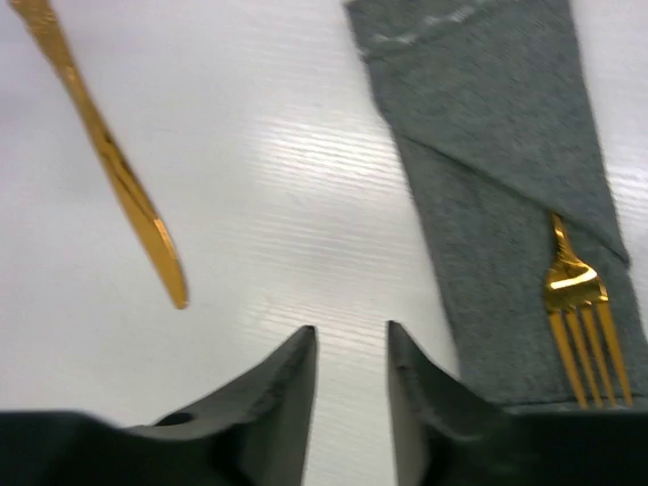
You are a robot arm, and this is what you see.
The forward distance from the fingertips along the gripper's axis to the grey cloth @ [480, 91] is 10.9cm.
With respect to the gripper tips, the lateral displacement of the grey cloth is 5.6cm right.
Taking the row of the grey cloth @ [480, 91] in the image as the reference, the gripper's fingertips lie below it.
